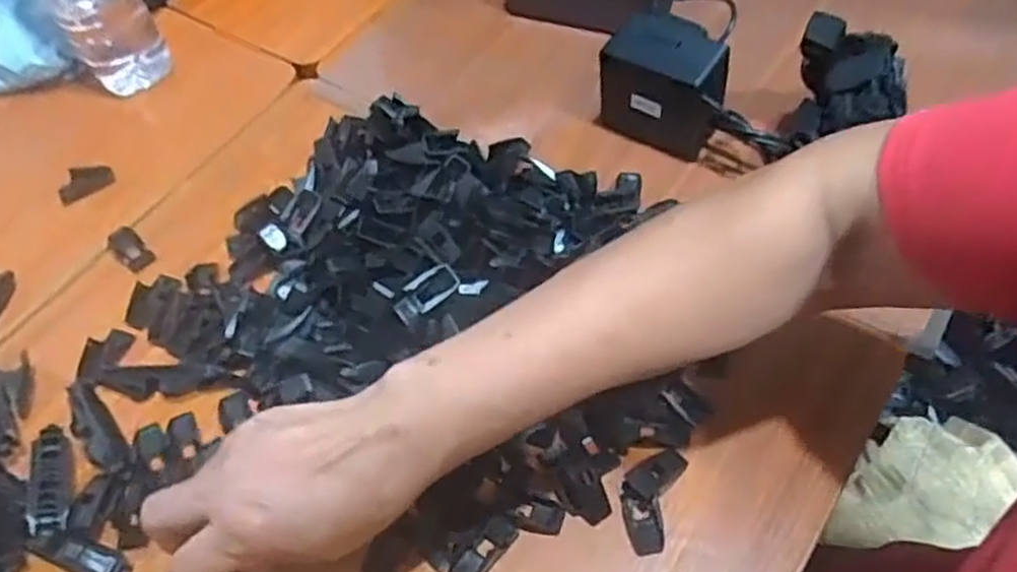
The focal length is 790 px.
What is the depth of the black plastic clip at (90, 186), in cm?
58.3
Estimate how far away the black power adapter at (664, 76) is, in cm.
55.7
